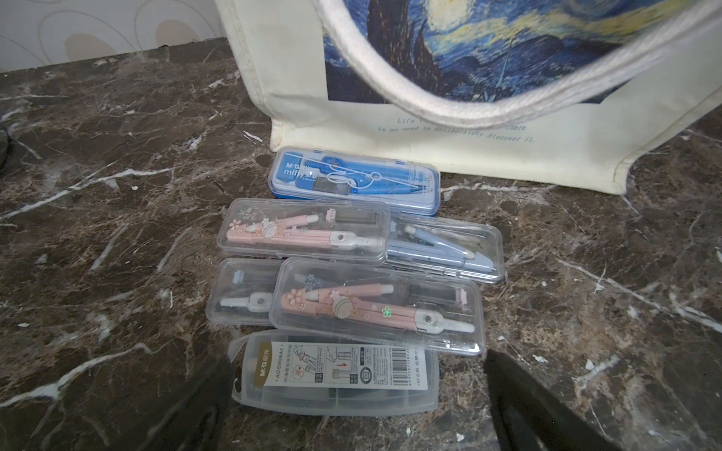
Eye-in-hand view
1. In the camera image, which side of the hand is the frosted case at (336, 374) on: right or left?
left
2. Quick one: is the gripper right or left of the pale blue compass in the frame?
left
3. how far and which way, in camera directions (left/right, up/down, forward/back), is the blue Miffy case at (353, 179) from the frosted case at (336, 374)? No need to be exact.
right 1 cm, up 13 cm and forward 7 cm
